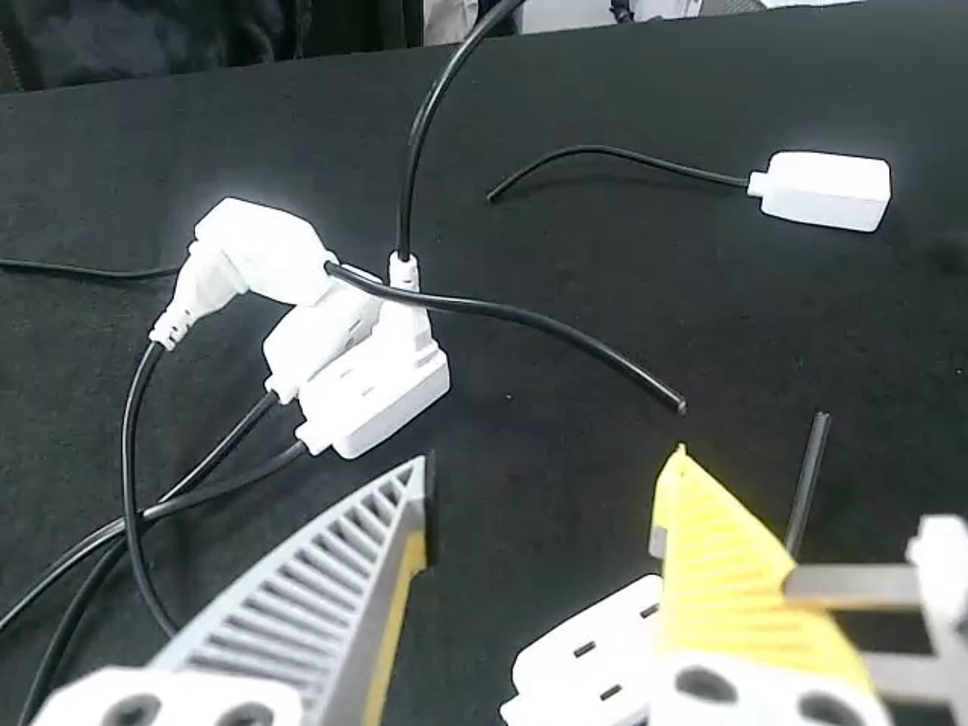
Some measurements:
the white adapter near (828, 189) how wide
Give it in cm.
3.2 cm
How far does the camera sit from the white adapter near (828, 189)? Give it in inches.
11.8 in
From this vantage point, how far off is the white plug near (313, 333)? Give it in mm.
245 mm
